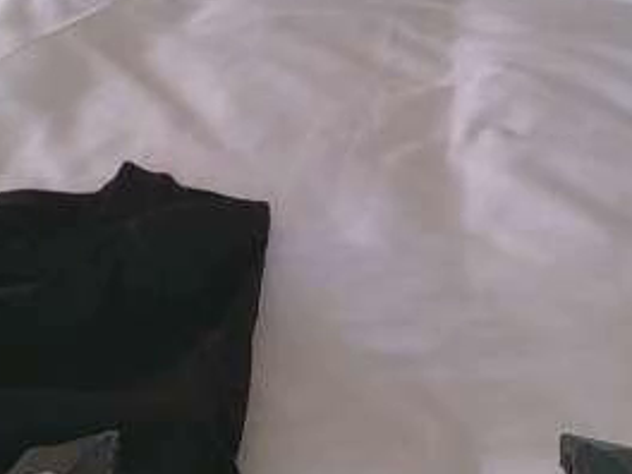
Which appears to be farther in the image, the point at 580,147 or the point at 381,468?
the point at 580,147

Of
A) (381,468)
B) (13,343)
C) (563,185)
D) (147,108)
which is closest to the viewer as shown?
(381,468)

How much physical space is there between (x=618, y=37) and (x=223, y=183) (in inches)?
18.36

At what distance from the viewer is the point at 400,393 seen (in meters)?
0.37

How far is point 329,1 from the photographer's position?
1058 millimetres

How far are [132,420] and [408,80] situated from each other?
1.608ft

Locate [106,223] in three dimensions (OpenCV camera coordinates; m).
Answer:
(-0.108, -0.007, 0.480)

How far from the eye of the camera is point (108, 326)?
0.39m

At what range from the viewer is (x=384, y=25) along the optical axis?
0.95m

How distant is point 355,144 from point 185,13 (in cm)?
48.7

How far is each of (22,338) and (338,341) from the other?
132 millimetres

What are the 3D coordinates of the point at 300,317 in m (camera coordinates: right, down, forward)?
(-0.007, 0.036, 0.425)

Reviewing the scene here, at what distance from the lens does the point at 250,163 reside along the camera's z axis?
0.57m

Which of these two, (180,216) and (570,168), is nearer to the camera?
(180,216)

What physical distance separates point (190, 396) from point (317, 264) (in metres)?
0.14

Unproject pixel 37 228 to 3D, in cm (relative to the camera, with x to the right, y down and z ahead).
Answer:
(-14.4, -0.4, 48.1)

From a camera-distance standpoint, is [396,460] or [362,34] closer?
[396,460]

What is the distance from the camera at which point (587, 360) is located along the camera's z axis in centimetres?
37.9

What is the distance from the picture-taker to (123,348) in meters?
0.38

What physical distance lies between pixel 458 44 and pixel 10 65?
396 mm

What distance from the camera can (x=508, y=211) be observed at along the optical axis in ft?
1.68

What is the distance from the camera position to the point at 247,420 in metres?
0.35

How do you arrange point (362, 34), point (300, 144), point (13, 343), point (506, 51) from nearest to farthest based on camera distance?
point (13, 343)
point (300, 144)
point (506, 51)
point (362, 34)
